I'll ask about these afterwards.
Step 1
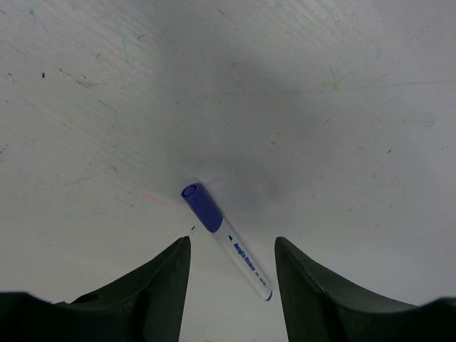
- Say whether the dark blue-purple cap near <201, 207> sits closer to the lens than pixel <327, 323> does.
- no
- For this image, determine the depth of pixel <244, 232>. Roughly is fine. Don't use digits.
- nineteen centimetres
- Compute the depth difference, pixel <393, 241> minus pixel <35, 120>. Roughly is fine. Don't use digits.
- eight centimetres
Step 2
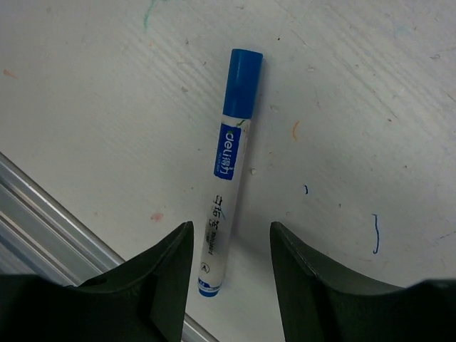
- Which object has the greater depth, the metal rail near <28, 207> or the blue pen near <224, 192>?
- the metal rail
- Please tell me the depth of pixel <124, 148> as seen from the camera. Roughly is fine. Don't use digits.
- seventeen centimetres
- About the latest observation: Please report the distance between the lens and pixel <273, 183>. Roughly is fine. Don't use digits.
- sixteen centimetres
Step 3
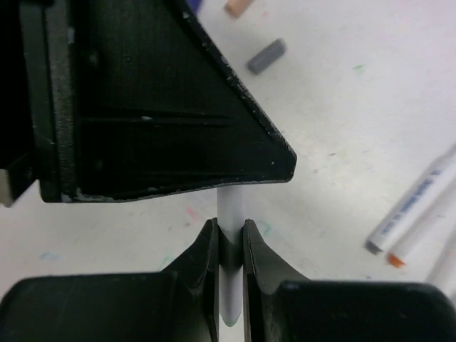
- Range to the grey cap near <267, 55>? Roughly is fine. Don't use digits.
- twenty-three centimetres
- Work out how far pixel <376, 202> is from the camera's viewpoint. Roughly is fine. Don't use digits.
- twenty-three centimetres
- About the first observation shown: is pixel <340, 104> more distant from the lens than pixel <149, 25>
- yes
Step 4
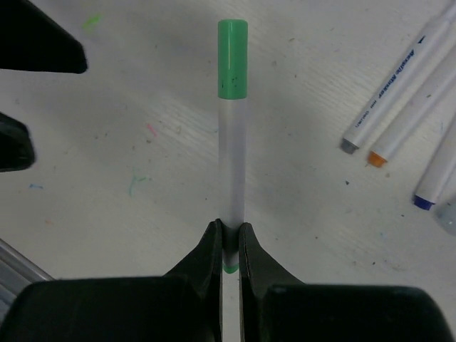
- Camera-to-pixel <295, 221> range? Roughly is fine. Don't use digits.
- twenty-two centimetres
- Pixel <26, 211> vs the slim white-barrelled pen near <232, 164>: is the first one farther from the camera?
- yes
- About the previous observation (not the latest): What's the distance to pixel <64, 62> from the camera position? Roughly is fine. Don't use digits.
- six centimetres
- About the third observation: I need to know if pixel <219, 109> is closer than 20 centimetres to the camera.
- yes
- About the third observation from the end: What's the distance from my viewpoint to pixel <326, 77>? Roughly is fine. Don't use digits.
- thirteen centimetres
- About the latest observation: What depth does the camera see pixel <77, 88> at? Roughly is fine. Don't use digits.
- twenty-four centimetres
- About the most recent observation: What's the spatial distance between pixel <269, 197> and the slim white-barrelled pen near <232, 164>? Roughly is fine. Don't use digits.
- ten centimetres
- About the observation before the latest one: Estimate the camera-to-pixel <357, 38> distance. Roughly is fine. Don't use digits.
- twenty-three centimetres
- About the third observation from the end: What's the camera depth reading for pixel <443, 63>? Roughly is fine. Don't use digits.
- twelve centimetres
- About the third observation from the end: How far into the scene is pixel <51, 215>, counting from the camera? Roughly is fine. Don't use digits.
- twenty centimetres
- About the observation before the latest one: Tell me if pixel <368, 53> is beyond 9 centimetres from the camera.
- yes
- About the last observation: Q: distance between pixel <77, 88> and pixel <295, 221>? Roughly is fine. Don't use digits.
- twenty-one centimetres
